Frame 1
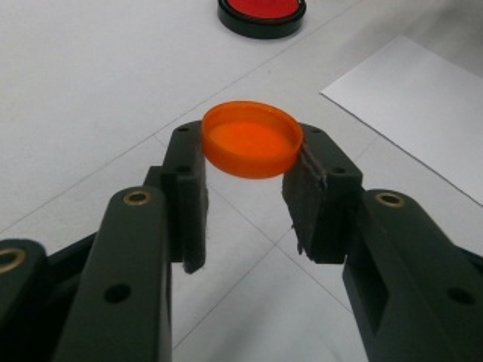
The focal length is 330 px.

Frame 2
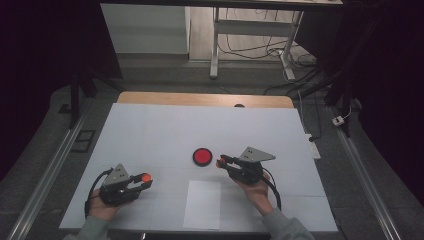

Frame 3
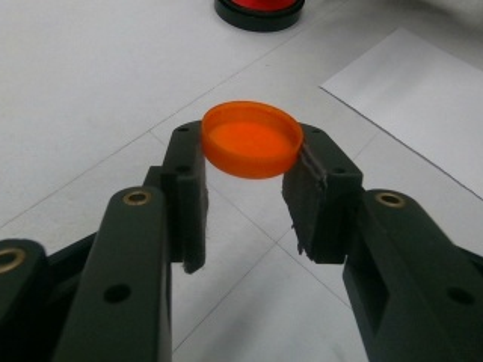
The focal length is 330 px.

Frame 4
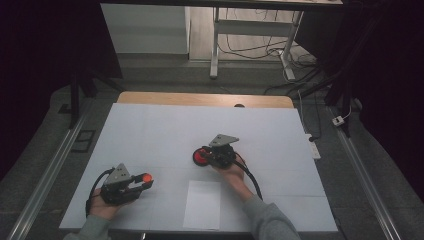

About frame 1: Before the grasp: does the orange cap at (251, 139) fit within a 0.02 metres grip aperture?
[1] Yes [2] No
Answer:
2
